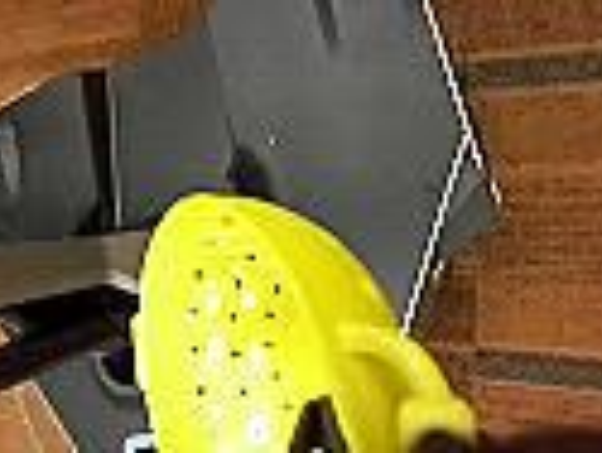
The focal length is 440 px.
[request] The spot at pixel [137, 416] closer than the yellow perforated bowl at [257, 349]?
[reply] No
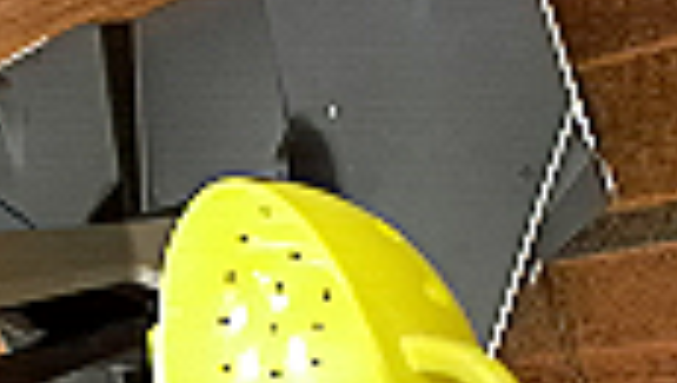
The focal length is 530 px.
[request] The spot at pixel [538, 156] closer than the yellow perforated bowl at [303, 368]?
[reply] No
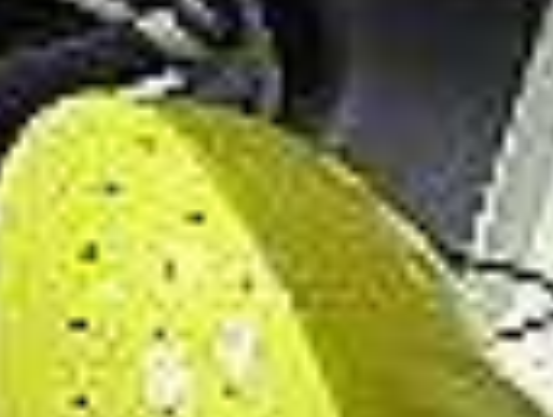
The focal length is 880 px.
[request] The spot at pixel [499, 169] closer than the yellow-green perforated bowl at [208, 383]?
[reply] No
